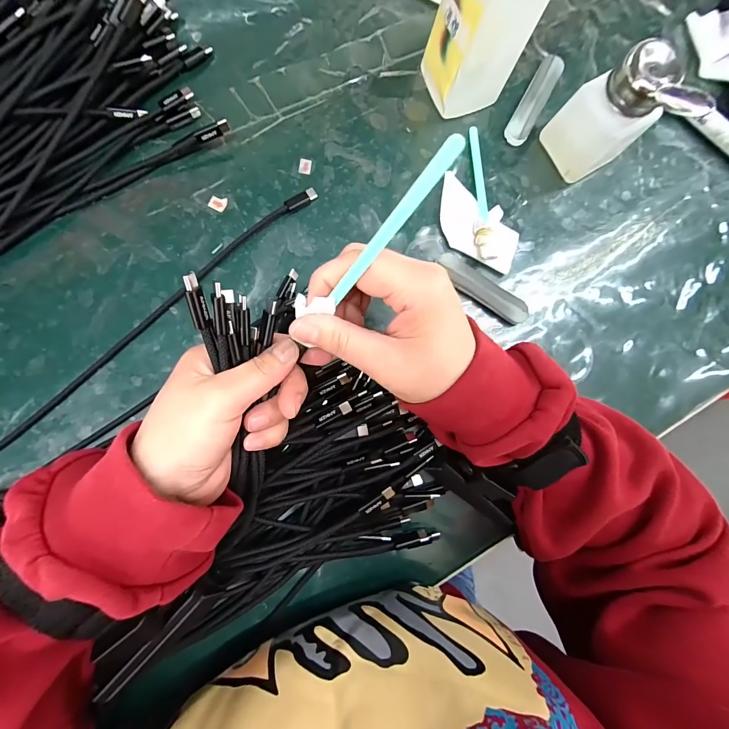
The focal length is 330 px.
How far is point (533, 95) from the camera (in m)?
0.279
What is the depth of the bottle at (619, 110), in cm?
25.0
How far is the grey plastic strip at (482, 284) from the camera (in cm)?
26.8
